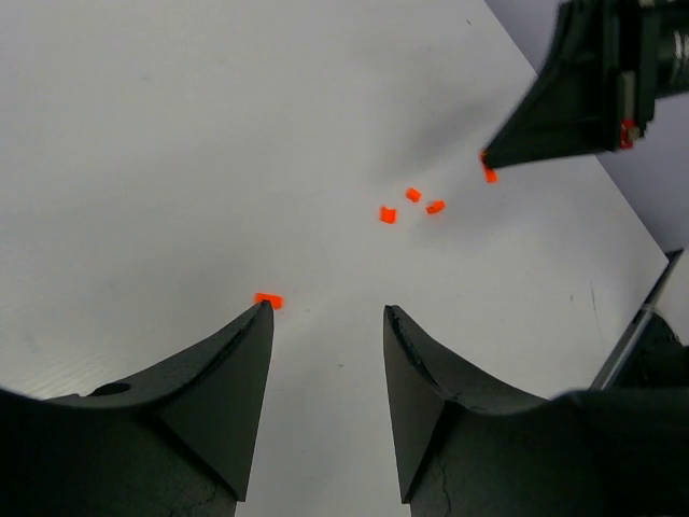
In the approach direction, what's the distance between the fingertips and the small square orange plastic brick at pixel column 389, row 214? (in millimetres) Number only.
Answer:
257
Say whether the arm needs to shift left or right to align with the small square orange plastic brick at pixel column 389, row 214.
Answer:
right
